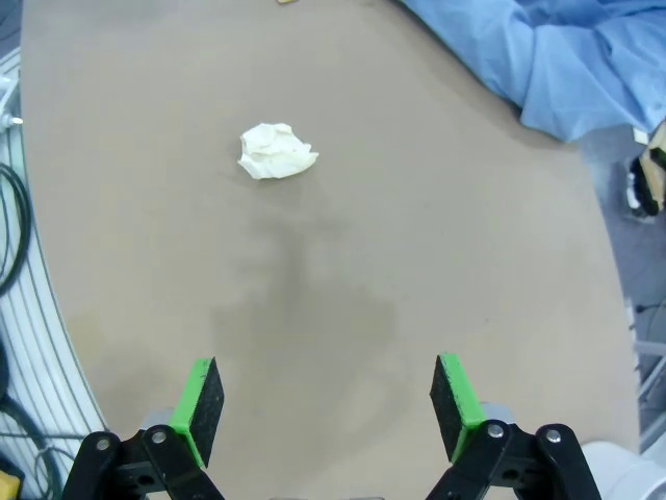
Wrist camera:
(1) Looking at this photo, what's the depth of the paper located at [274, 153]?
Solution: 31.9 cm
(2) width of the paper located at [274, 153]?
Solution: 6.0 cm
